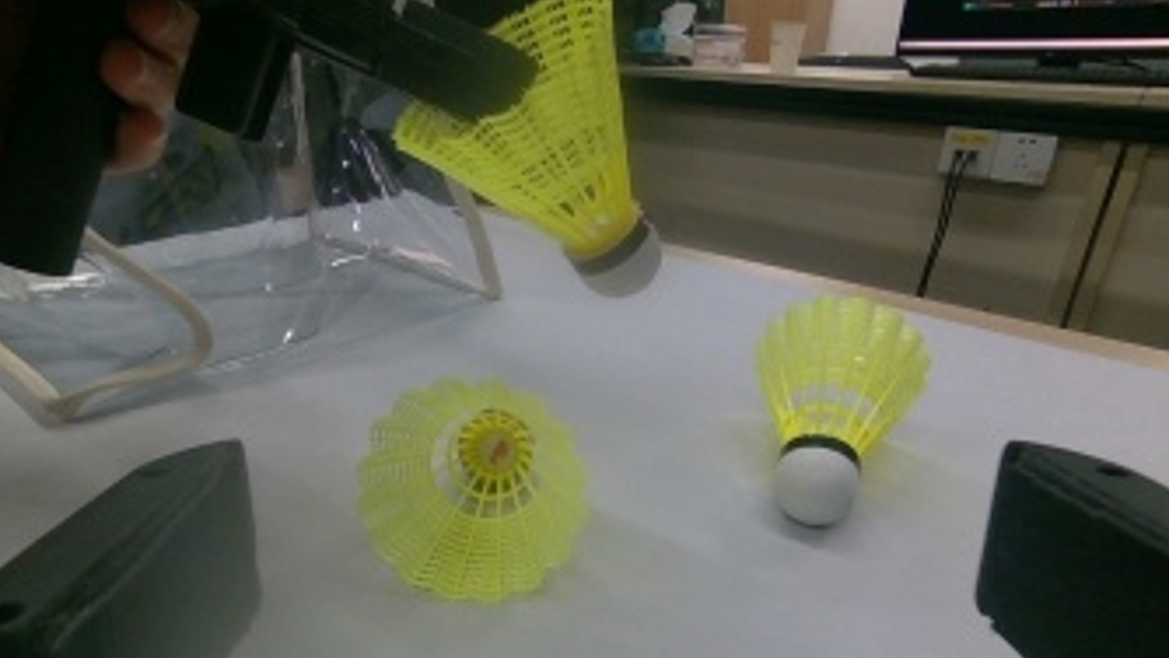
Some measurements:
How wide should I open the fingers to get around the yellow plastic shuttlecock @ 841,351 (cm)?
5.5
depth of the yellow plastic shuttlecock @ 841,351
Report lengths in cm.
27.6
